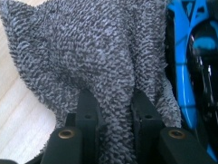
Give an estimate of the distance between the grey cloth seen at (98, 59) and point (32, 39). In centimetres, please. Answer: 3.7 centimetres
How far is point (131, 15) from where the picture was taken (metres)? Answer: 0.098 metres
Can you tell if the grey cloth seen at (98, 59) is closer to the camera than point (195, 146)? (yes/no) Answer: No
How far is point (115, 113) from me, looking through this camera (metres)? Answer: 0.082 metres
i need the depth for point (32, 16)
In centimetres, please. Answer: 9.8 centimetres
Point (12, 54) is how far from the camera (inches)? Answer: 3.7 inches
